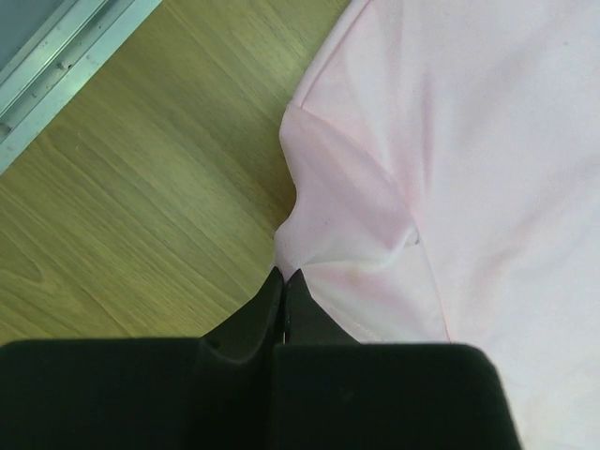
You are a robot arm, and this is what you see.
Query: Range to the point at (398, 294)? No need to be exact. Use a full sentence.
Result: The point at (398, 294) appears at a camera distance of 22 cm.
Query: Which is the more faraway one, the point at (419, 310) or the point at (364, 104)? Use a full sentence.
Result: Out of the point at (419, 310) and the point at (364, 104), the one further from the camera is the point at (419, 310).
Query: Assess if the point at (56, 310) is at a larger distance from the camera than the point at (392, 65).
Result: yep
